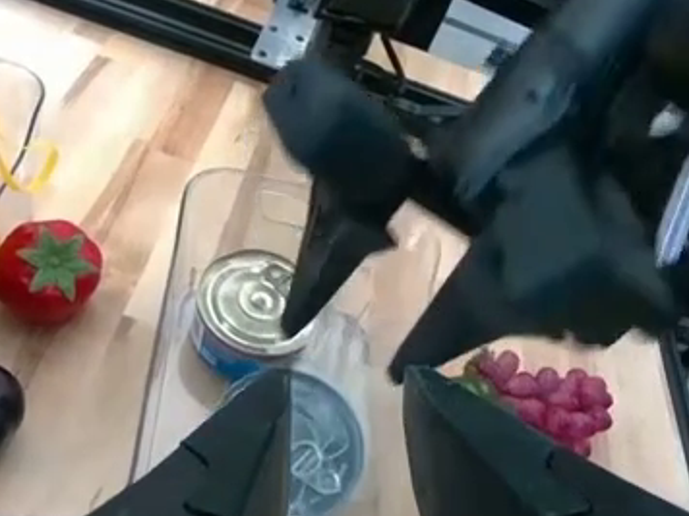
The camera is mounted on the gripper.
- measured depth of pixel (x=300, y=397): 359 mm
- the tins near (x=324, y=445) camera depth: 343 mm
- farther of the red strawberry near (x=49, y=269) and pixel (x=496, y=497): the red strawberry near (x=49, y=269)
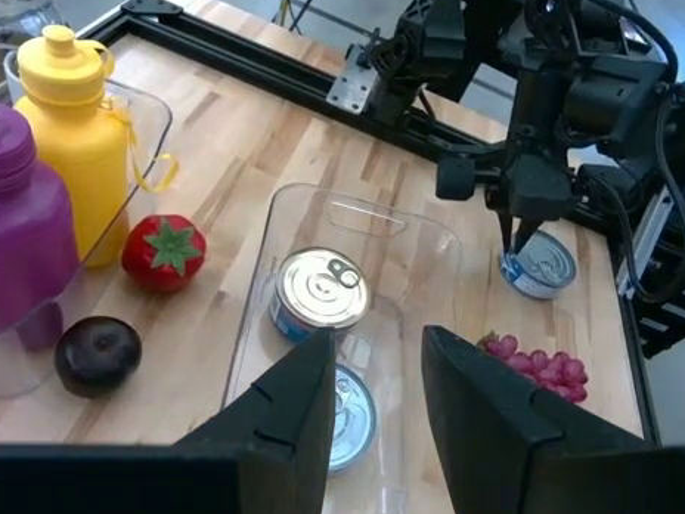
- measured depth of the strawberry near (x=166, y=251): 381 mm
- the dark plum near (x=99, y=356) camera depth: 322 mm
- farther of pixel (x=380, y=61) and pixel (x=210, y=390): pixel (x=380, y=61)
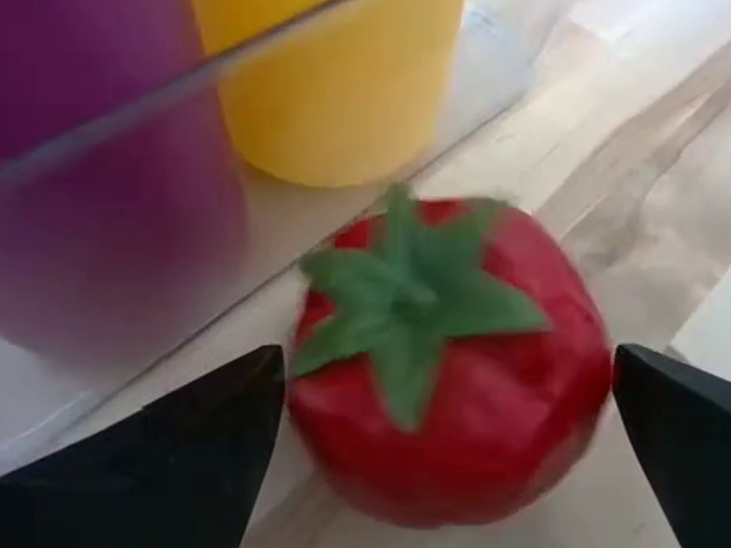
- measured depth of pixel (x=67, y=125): 75 mm
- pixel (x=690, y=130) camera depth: 190 mm
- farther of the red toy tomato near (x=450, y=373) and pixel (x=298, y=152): pixel (x=298, y=152)
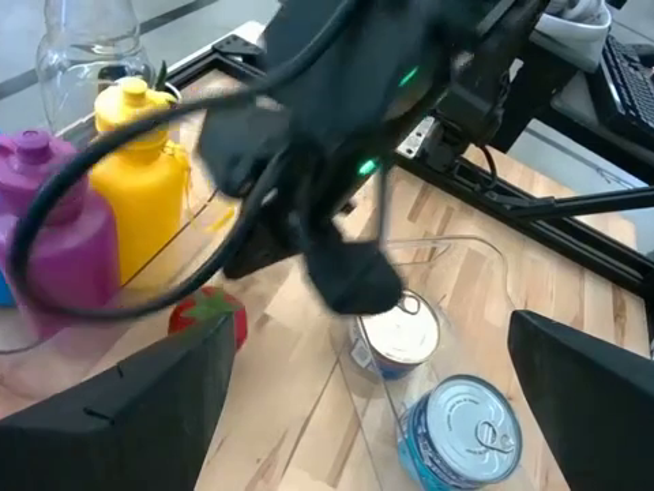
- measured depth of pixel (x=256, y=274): 465 mm
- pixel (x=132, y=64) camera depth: 343 mm
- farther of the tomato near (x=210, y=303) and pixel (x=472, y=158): pixel (x=472, y=158)
